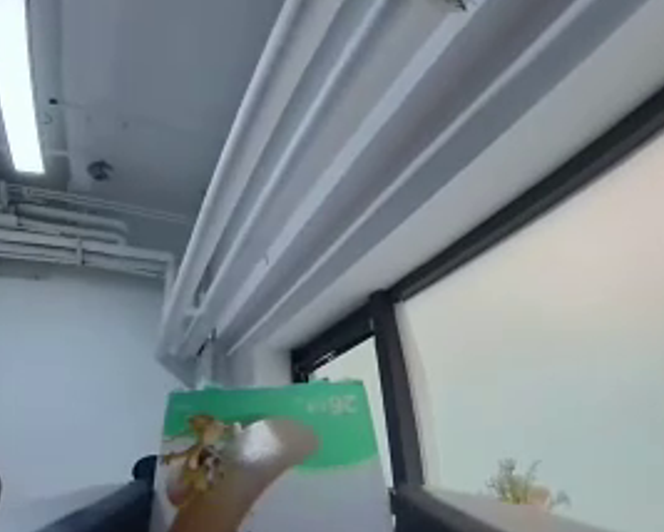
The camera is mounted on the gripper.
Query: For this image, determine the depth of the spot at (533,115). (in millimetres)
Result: 858
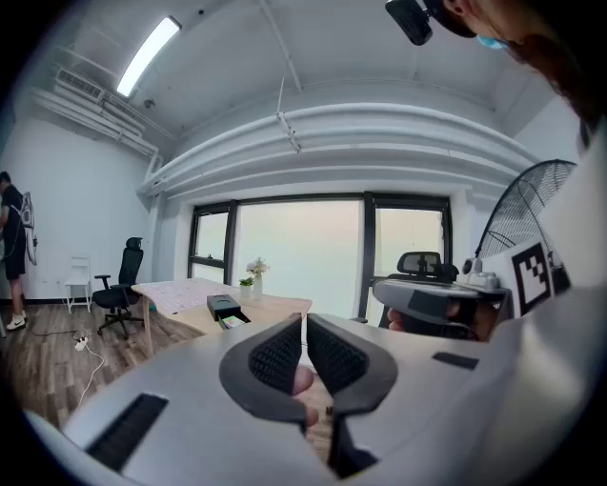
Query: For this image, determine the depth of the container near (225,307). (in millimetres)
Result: 702
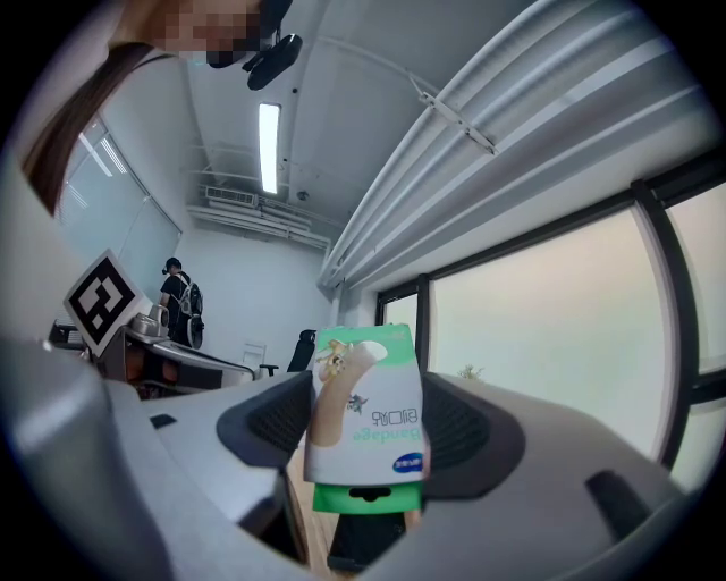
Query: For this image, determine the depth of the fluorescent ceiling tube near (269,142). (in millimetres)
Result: 1264
